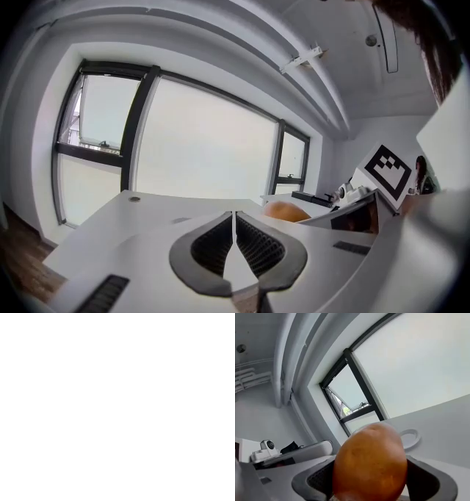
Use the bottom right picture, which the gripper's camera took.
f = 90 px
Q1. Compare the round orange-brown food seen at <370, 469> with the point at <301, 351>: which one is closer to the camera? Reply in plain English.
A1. Looking at the round orange-brown food seen at <370, 469> and the point at <301, 351>, the camera sits closer to the round orange-brown food seen at <370, 469>.

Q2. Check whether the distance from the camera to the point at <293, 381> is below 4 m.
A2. Yes

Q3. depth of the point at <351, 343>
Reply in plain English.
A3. From the viewpoint of this photo, the point at <351, 343> is 1.04 m away.

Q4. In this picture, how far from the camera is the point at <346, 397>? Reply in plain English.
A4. The distance from the camera to the point at <346, 397> is 1.76 m.

